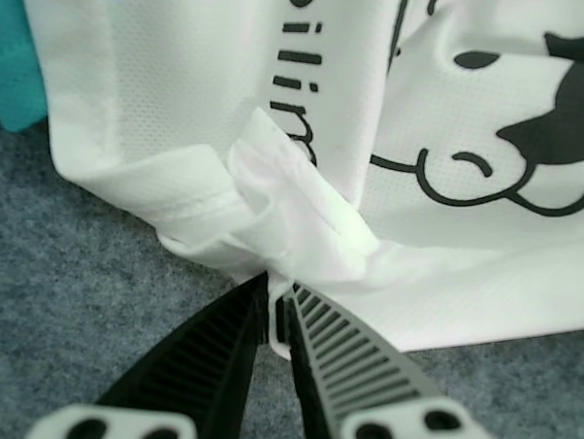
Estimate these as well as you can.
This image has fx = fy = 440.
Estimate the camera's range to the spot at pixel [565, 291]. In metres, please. 0.162
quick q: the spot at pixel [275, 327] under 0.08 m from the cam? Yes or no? no
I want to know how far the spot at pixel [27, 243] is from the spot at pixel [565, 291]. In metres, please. 0.191
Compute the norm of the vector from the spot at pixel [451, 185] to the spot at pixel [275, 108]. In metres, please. 0.072
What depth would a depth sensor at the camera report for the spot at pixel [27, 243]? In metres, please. 0.151
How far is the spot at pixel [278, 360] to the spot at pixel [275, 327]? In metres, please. 0.020
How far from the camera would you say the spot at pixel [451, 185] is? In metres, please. 0.166
